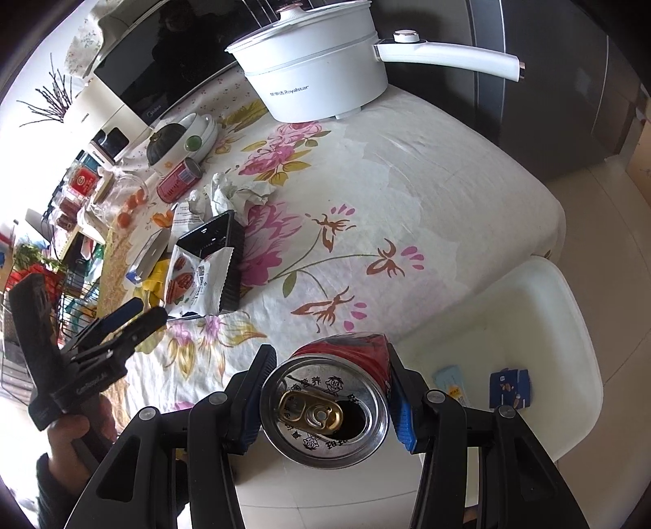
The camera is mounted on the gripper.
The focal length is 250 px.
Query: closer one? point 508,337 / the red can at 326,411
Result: the red can at 326,411
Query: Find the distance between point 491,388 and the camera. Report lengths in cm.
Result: 36.9 centimeters
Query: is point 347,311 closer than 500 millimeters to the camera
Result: yes
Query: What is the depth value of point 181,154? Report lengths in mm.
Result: 367 millimeters
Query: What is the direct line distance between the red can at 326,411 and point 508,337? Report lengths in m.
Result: 0.414 meters
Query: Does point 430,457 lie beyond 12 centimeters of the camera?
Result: no
